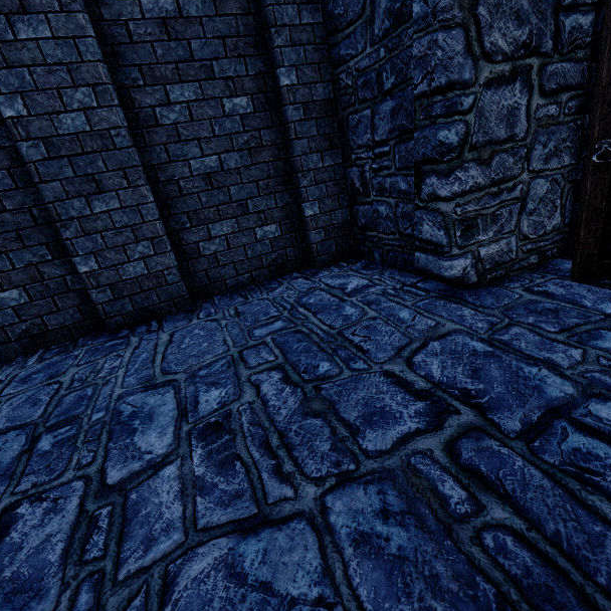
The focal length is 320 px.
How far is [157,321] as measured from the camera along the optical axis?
392 cm

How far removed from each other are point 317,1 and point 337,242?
2727 mm

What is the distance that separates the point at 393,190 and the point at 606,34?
6.03 ft

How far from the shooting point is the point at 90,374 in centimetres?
294

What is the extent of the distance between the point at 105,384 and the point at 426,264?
121 inches

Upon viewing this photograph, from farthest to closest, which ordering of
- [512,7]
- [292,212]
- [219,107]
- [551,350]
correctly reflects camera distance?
[292,212], [219,107], [512,7], [551,350]

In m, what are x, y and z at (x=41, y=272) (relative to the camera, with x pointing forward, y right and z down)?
(3.58, -2.90, -0.36)

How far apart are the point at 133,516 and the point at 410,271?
10.8 feet

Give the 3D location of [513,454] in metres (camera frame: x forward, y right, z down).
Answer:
(1.41, 0.92, 0.66)

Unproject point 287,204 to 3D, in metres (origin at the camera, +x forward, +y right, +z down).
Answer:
(4.39, -0.24, -1.37)

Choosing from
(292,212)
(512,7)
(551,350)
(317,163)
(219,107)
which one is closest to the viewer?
(551,350)

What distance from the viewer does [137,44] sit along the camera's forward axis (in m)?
3.33

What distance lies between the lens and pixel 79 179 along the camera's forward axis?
130 inches

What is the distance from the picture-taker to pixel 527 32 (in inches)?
94.1

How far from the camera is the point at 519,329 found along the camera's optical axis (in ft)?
7.48

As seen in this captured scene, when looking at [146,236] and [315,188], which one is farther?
[315,188]

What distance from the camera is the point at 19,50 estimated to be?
9.50ft

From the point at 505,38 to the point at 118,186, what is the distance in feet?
12.1

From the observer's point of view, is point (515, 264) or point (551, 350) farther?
point (515, 264)

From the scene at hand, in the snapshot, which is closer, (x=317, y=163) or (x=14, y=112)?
(x=14, y=112)

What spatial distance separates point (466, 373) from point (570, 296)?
137 cm

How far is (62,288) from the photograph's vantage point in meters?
3.69

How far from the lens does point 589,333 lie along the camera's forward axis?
6.83 feet
